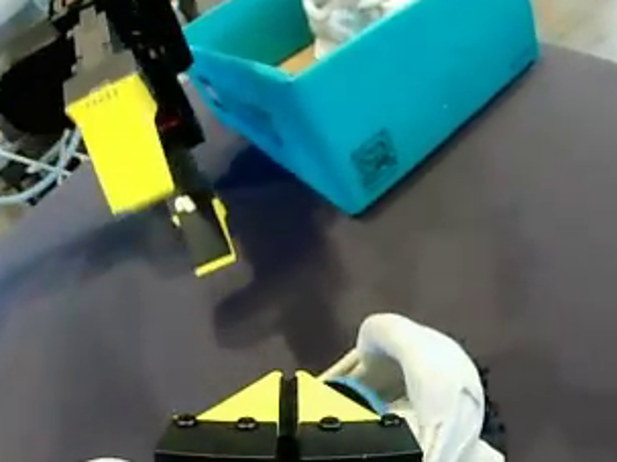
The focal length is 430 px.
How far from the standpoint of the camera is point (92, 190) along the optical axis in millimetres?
654

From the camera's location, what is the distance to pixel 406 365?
15.4 cm

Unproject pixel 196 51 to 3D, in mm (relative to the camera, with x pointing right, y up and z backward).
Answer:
(-122, 196, -430)

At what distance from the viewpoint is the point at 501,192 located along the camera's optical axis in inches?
12.74

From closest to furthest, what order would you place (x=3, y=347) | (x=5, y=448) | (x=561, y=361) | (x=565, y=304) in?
(x=561, y=361)
(x=565, y=304)
(x=5, y=448)
(x=3, y=347)

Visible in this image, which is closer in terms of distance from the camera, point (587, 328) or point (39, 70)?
point (39, 70)

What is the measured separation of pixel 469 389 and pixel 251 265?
25.6 centimetres

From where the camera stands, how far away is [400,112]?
1.109 feet

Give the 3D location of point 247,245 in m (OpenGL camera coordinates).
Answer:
(-0.058, -0.014, -0.405)

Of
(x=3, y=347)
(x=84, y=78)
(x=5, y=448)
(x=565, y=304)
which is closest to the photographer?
(x=84, y=78)

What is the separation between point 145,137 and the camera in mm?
124

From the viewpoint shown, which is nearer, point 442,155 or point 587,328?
point 587,328

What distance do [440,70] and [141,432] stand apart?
1.300 ft

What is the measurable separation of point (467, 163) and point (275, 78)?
184 mm

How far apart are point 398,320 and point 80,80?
144 millimetres

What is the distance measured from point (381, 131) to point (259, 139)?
17.2 cm

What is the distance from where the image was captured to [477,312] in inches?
10.58

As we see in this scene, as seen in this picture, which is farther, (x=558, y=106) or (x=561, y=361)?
(x=558, y=106)

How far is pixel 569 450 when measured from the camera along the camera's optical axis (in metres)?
0.18

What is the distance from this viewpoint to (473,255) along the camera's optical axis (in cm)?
29.8

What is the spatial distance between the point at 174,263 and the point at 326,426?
0.38 metres

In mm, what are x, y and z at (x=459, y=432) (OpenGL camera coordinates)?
(63, -84, -158)

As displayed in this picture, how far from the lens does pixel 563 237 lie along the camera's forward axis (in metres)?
0.27
